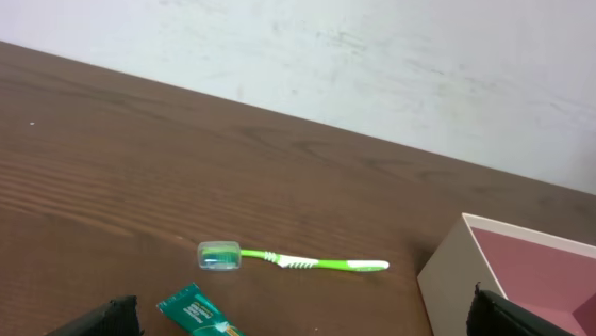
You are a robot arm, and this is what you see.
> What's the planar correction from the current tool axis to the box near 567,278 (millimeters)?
In the gripper frame, pointing the fingers straight at the box near 567,278 calls for a shift of 275 mm to the right and 163 mm down.
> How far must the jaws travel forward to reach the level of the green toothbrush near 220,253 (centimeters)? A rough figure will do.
I'd say 18 cm.
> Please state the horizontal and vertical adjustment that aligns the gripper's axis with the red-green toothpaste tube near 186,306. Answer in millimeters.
It's 83 mm to the left and 120 mm down.
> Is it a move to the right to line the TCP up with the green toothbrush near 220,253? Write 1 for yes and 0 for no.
0
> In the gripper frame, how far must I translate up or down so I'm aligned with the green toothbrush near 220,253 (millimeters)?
The up/down move of the end effector in its own frame that lines it up with the green toothbrush near 220,253 is 114 mm down.
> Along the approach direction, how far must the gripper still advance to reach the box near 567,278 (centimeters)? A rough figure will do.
Roughly 20 cm ahead of the tips.
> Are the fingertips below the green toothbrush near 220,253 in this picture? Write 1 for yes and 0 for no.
1.
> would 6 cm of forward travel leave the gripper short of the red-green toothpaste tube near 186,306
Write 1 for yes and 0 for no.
1
